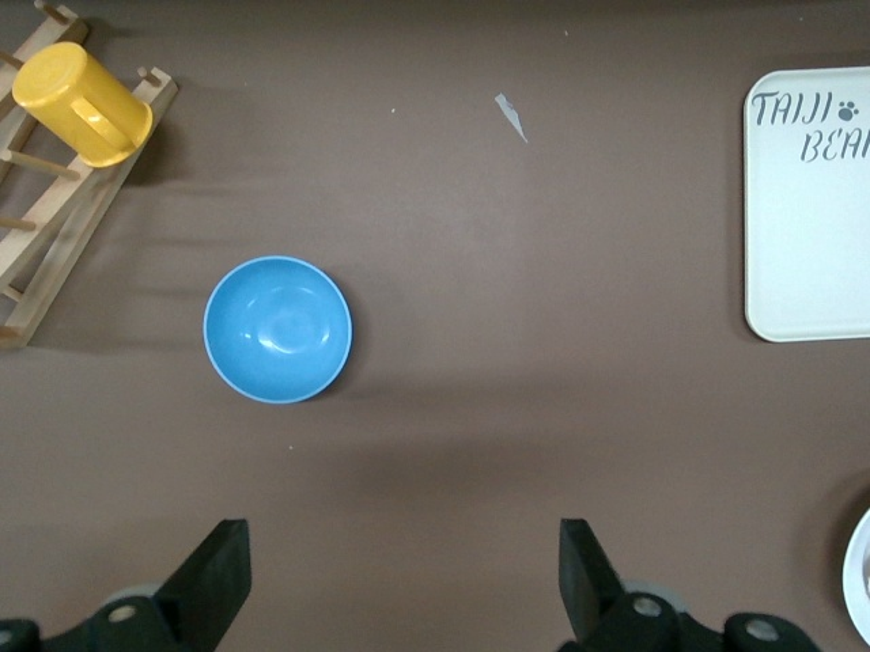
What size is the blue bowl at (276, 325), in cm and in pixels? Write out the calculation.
True size ≈ 13.2 cm
Opposite edges: (204, 330), (351, 330)
Size in pixels = 351 - 204 = 147 px
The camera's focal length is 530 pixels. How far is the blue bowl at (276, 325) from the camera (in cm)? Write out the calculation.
Depth = focal length × true size / size in pixels = 530 × 13.2 / 147 = 47.6 cm
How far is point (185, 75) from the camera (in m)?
0.507
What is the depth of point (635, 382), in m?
0.535
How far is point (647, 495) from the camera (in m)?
0.544
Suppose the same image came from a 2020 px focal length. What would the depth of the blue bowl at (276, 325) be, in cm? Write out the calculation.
Depth = focal length × true size / size in pixels = 2020 × 13.2 / 147 = 181.4 cm
